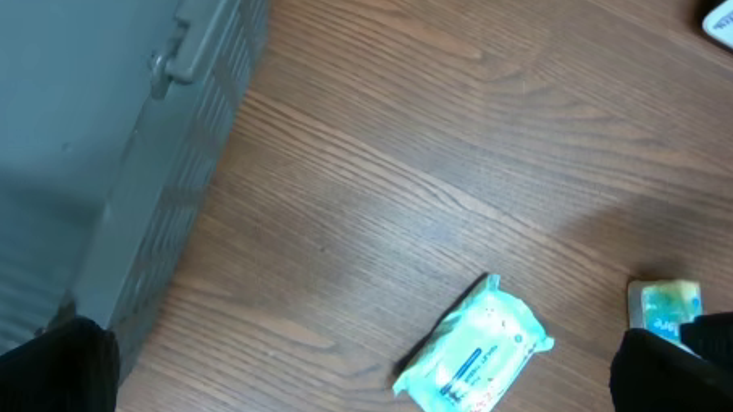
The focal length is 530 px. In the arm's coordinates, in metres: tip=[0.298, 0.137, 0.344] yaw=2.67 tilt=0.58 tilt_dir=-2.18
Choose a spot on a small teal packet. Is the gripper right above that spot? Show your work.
Small teal packet: at (460, 374)
Where the gripper would land: (321, 255)
Error right in the picture ≈ 0.112 m
Error up in the picture ≈ -0.092 m
Picture right, in the arm's axes = (cos(yaw), sin(yaw)) = (cos(2.67), sin(2.67)) = (-0.891, 0.454)
Picture up, in the arm's axes = (-sin(yaw), cos(yaw)) = (-0.454, -0.891)
Move = error right · picture right + error up · picture up = 0.112 · (-0.891, 0.454) + (-0.092) · (-0.454, -0.891) = (-0.058, 0.133) m
Target = tip + move = (0.298, 0.137) + (-0.058, 0.133) = (0.240, 0.270) m
Length of the move = √((-0.058)² + 0.133²) = 0.145 m
Lined up (within 0.02 m)? 0.145 ≥ 0.02, so no
